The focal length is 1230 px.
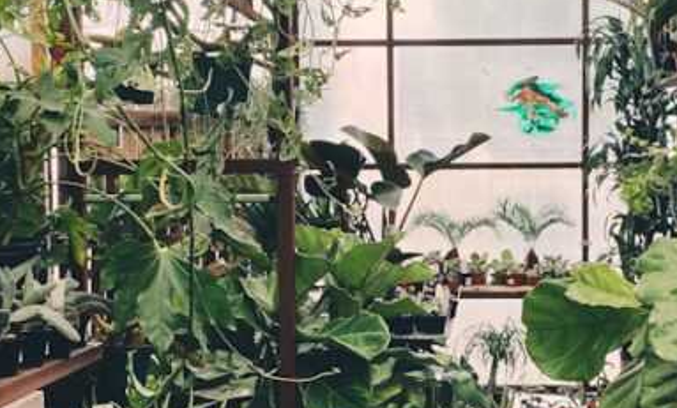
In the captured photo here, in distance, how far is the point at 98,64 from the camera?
8.44 feet

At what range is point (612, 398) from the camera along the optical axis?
287 centimetres

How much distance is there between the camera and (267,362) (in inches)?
151

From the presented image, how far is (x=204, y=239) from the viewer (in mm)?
3218

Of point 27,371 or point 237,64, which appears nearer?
point 27,371

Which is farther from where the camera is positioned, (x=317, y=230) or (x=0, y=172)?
(x=317, y=230)

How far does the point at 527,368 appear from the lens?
777 cm

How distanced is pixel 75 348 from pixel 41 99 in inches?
29.0

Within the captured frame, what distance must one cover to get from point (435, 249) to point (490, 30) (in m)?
1.51

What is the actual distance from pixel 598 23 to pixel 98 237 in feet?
16.2

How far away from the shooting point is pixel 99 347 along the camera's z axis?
3.36 m

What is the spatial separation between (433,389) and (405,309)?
42cm

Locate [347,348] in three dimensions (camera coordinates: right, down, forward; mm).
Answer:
(27, 441, 3731)

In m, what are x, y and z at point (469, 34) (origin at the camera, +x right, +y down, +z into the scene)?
(0.88, -1.13, 8.20)

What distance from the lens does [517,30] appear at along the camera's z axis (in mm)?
8172

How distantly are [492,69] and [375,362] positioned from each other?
15.0 feet

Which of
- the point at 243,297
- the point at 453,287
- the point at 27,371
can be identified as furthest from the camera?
the point at 453,287

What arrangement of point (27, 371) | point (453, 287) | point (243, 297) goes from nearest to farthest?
point (27, 371) → point (243, 297) → point (453, 287)

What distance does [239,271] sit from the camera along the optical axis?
13.0ft

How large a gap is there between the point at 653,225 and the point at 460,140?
2439mm

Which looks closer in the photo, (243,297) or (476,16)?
(243,297)

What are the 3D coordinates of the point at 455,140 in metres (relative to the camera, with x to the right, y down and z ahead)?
(0.79, -0.43, 8.28)

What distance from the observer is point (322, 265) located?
3849 millimetres
